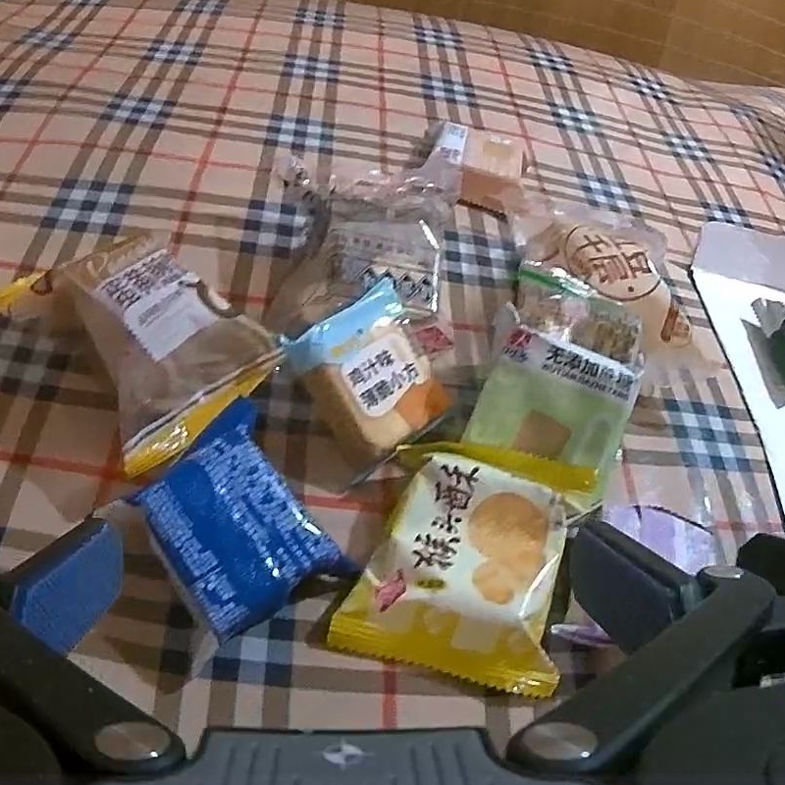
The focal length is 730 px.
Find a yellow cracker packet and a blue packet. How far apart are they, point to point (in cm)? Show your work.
Yellow cracker packet: pixel (452, 592), depth ≈ 21.0 cm
Blue packet: pixel (235, 539), depth ≈ 20.3 cm
Gap across the image ≈ 6.6 cm
Depth gap = 21.0 - 20.3 = 0.7 cm
Straight-line distance = √(gap across the image² + depth gap²) = √(6.6² + 0.7²) = 6.6 cm
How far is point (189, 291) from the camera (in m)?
0.25
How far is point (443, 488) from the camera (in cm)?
23.6
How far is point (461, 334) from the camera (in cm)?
32.1
